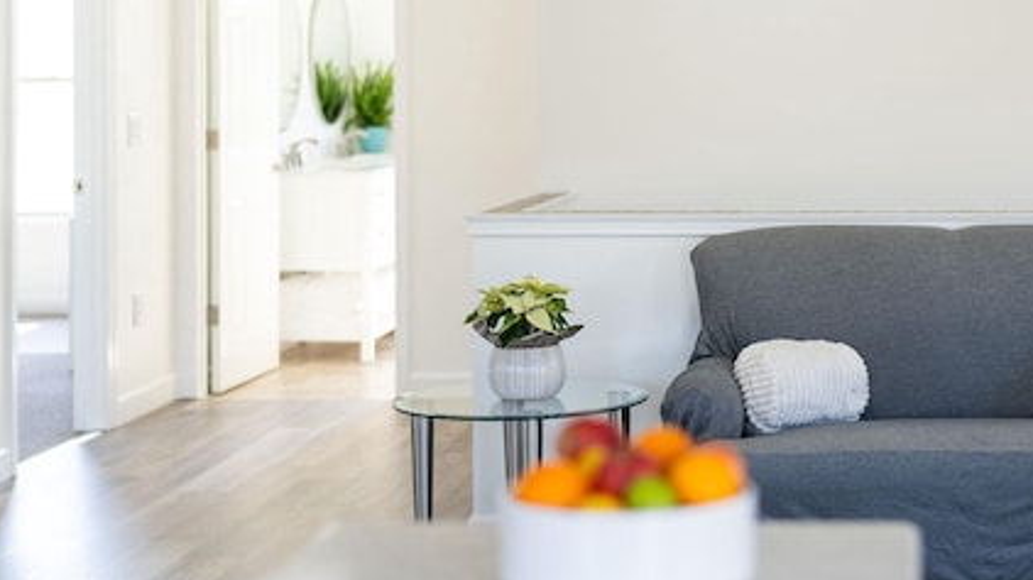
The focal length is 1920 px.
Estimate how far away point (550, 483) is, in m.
1.82
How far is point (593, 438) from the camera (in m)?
1.92
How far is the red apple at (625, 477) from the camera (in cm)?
181.7
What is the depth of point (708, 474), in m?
1.82
